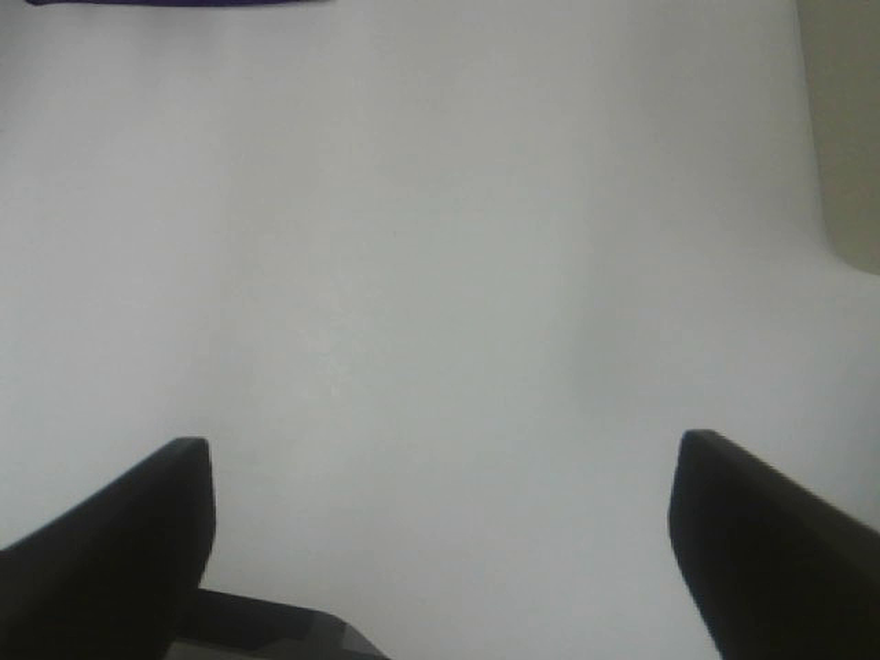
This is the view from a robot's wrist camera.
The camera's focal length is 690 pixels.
the beige box at (847,124) approach depth from the jaw tips = 24.5cm
the beige box at (847,124) in-plane fingertip correction = 20.5cm right and 3.4cm up
